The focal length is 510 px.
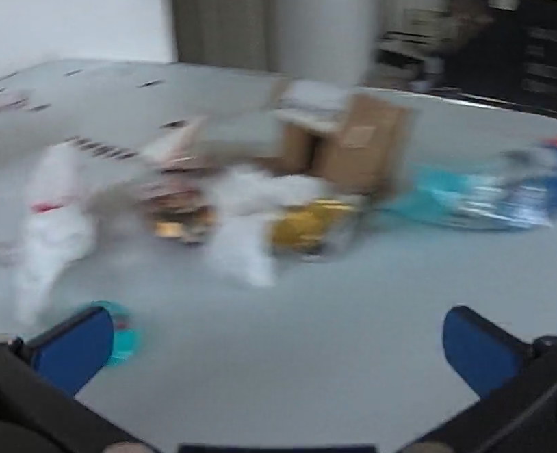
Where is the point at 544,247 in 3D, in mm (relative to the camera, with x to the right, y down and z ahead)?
(212, 20, 369)

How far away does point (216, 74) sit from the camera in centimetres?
84.5

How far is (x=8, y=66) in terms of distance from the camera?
0.984m

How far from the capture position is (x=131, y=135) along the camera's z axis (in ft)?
2.055

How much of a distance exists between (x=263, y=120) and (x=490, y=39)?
1730mm

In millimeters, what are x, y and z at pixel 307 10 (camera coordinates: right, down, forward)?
(136, -1012, 2248)

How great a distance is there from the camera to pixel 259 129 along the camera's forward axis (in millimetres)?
619

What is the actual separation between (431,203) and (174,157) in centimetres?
25.5

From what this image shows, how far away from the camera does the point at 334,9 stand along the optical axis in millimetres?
2170

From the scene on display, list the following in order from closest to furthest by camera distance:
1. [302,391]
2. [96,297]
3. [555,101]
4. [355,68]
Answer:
[302,391], [96,297], [555,101], [355,68]

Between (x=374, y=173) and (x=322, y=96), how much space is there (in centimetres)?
8.2

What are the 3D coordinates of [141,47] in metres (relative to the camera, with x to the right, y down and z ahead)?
(-0.379, -0.486, 1.305)

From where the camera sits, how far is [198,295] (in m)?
0.348

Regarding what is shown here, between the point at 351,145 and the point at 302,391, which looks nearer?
the point at 302,391

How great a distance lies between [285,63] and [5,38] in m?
1.694

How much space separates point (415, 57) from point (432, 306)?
2.268 metres

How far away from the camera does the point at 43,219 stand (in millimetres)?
362

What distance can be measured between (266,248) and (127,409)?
146 mm

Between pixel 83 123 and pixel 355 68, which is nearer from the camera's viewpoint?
pixel 83 123

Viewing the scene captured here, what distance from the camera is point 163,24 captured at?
134.9cm

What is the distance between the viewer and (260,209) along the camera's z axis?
37.2cm

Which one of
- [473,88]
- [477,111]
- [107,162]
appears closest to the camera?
[107,162]

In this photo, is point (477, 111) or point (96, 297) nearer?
point (96, 297)
